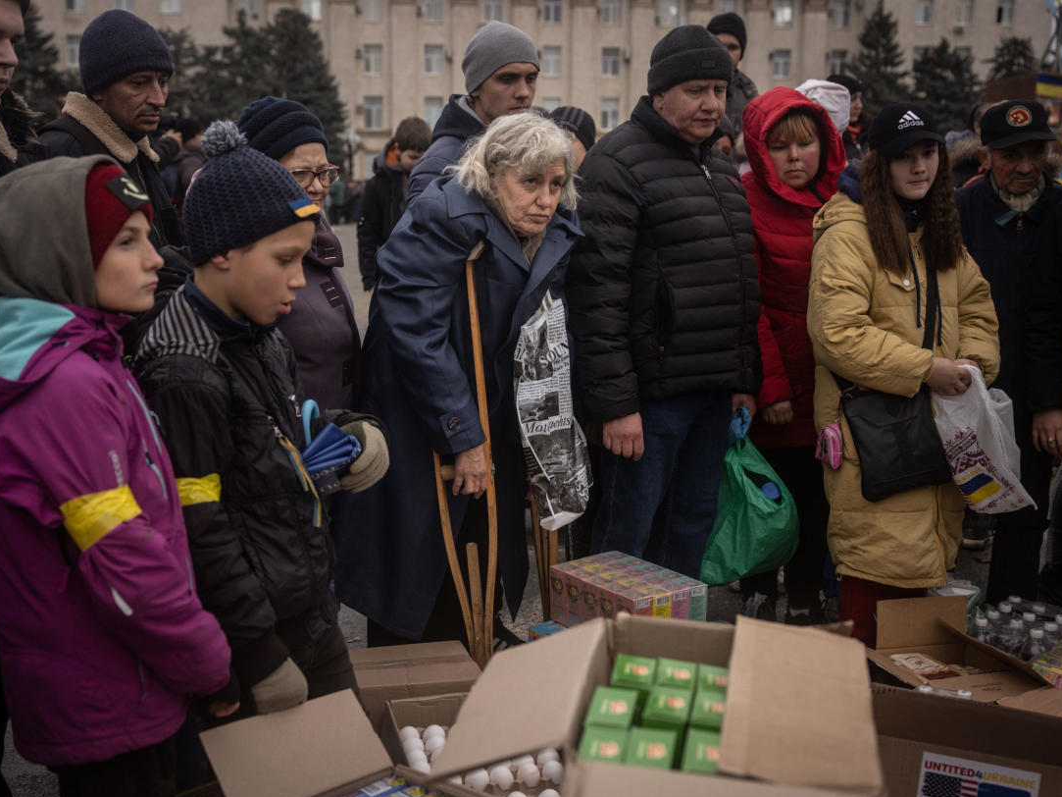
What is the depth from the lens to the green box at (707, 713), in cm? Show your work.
Opposite edges: (712, 690), (704, 729)
Physical size parallel to the image plane ≈ 6.8 cm
Size in the image = sqrt((712 - 704)^2 + (729 - 690)^2) = 40 px
Focal length ≈ 940 px
Distance = focal length * physical size / size in the image = 940 * 6.8 / 40 = 159.8 cm
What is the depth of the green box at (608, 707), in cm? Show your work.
Opposite edges: (589, 705), (636, 711)
Physical size parallel to the image plane ≈ 8.5 cm
Size in the image = sqrt((636 - 589)^2 + (711 - 705)^2) = 47 px
Distance = focal length * physical size / size in the image = 940 * 8.5 / 47 = 170.0 cm
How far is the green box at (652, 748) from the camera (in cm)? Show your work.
Opposite edges: (627, 744), (677, 751)
Physical size parallel to the image plane ≈ 8.4 cm
Size in the image = sqrt((677 - 627)^2 + (751 - 744)^2) = 50 px
Distance = focal length * physical size / size in the image = 940 * 8.4 / 50 = 157.9 cm
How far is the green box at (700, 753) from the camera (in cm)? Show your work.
Opposite edges: (700, 728), (700, 774)
Physical size parallel to the image plane ≈ 7.4 cm
Size in the image = 774 - 728 = 46 px
Distance = focal length * physical size / size in the image = 940 * 7.4 / 46 = 151.2 cm
